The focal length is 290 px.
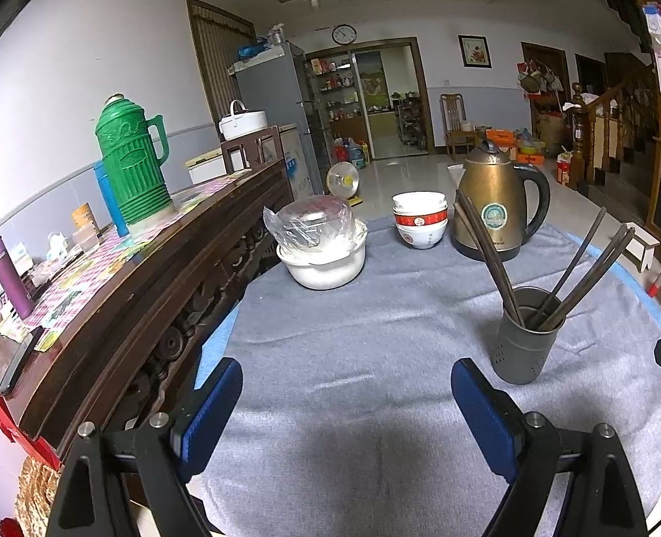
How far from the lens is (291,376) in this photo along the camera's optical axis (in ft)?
1.278

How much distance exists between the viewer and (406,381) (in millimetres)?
341

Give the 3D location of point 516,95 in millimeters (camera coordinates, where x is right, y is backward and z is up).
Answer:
(3002, -3305, 2944)

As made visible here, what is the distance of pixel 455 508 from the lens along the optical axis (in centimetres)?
18.4

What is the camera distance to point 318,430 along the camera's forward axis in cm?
30.5

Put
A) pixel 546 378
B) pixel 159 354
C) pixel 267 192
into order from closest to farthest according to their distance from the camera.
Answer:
pixel 546 378
pixel 159 354
pixel 267 192

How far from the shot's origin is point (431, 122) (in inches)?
155.14

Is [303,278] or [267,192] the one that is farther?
[267,192]

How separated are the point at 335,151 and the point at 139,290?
395.7 centimetres

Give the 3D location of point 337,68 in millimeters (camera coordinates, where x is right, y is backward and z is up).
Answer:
(68, -3813, 3267)

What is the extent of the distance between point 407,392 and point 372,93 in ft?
16.632

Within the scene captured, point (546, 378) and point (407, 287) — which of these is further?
point (407, 287)

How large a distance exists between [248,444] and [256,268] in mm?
495

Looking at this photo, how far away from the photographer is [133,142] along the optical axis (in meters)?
0.451

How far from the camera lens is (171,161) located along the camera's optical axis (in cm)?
165.5

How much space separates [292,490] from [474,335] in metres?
0.321

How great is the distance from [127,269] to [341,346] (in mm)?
357

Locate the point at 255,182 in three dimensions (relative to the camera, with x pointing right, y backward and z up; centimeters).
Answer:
(-20.8, -75.0, 23.9)

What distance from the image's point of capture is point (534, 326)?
27.9cm

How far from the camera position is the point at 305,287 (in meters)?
0.580

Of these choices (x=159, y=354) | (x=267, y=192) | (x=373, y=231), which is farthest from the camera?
(x=267, y=192)

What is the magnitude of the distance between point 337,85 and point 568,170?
3.608 metres

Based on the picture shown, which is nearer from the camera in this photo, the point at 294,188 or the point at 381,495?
the point at 381,495
